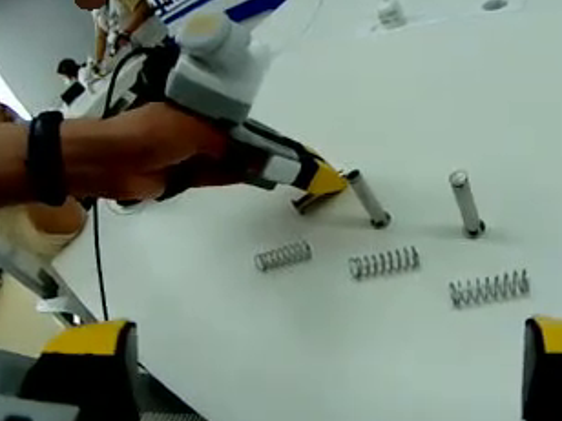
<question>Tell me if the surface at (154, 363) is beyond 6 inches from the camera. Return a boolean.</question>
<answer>true</answer>
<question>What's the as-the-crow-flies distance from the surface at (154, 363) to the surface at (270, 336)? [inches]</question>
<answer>5.3 inches</answer>
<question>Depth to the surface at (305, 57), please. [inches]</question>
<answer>25.2 inches</answer>
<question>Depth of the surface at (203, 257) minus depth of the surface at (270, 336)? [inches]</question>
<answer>4.6 inches</answer>
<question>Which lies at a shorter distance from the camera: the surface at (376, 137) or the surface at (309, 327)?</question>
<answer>the surface at (309, 327)</answer>
